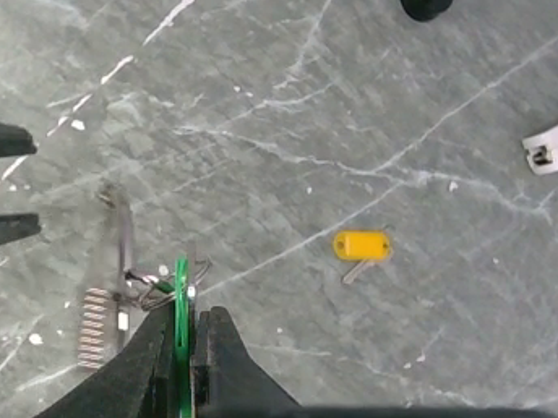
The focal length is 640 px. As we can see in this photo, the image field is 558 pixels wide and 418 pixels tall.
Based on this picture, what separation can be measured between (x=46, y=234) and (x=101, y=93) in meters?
0.103

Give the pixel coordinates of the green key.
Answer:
(180, 289)

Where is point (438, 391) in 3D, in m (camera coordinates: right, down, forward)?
(0.129, 0.148, 0.523)

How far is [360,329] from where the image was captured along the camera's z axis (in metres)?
0.496

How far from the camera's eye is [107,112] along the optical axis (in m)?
0.425

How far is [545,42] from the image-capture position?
2.074 ft

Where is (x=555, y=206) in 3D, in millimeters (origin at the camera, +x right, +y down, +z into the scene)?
(253, -2, 611)

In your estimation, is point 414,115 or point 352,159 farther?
point 414,115

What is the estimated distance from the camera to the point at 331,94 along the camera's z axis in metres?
0.511

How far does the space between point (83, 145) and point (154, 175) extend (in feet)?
0.171

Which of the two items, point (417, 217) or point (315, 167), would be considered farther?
point (417, 217)

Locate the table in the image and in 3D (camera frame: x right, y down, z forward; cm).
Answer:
(451,292), at (14.2, 7.0, 54.2)

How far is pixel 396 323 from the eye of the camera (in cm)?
51.3

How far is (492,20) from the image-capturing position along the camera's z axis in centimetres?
60.4

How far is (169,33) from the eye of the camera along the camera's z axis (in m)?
0.454

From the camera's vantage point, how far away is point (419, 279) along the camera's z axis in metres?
0.528

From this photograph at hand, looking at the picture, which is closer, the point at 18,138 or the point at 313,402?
the point at 18,138

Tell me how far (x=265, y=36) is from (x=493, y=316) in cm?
30.4

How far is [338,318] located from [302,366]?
0.155 feet
